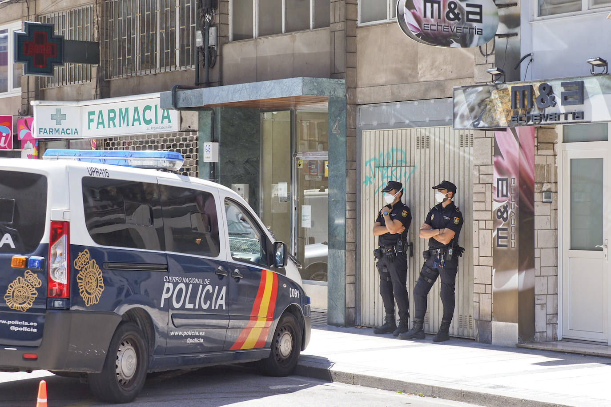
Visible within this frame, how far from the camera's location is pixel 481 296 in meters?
10.8

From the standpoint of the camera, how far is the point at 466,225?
36.9 feet

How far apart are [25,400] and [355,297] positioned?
6.04m

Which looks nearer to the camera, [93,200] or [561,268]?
[93,200]

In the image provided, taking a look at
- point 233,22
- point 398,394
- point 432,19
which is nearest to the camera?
point 398,394

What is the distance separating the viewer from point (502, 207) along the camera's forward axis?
34.8ft

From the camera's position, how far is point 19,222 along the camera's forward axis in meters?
6.70

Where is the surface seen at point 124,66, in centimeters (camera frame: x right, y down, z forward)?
(-357, -271, 1697)

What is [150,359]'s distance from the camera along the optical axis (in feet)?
24.4

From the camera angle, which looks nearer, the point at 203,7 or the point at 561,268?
the point at 561,268

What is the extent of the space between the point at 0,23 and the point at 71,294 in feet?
50.5

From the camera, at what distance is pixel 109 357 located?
22.9 feet

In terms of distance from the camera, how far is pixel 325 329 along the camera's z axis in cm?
1234

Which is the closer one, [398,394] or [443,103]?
[398,394]

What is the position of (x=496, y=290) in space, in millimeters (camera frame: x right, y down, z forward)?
(2357, 1075, 10625)

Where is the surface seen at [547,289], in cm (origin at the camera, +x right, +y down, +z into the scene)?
(302, 107, 1073)

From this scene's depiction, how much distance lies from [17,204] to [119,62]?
10808mm

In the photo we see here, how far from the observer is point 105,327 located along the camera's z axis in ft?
22.6

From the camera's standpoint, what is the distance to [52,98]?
18.7 m

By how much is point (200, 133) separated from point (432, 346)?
6137 millimetres

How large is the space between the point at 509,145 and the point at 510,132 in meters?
0.16

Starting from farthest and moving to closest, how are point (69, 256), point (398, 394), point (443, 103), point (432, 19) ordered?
1. point (443, 103)
2. point (432, 19)
3. point (398, 394)
4. point (69, 256)

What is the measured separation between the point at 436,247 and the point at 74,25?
1062cm
